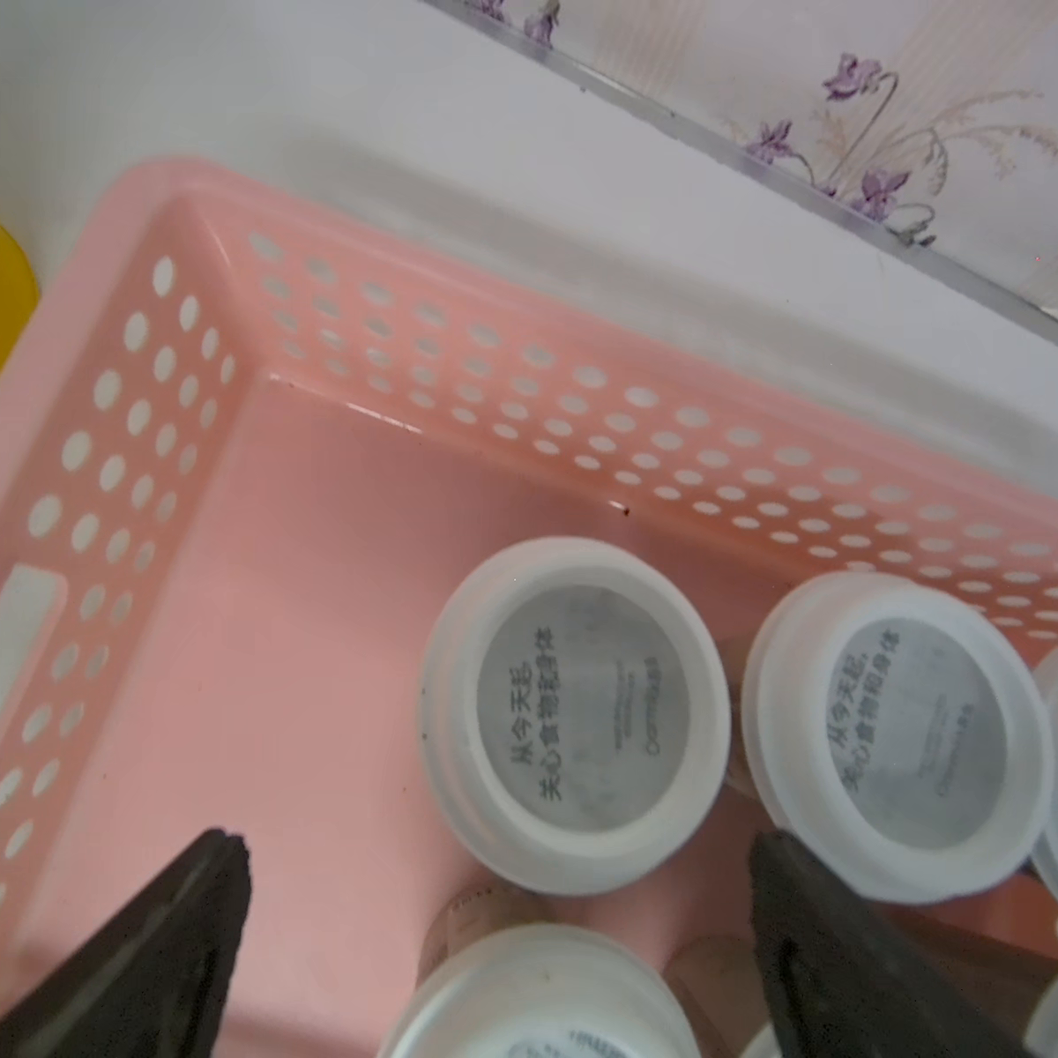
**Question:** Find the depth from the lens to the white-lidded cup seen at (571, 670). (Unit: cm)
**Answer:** 13.0 centimetres

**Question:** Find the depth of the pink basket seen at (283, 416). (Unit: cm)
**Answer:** 21.1 centimetres

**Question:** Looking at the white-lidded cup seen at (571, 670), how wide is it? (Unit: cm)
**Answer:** 6.7 centimetres

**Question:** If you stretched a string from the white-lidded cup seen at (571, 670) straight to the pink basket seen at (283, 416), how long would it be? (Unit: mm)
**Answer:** 138 millimetres

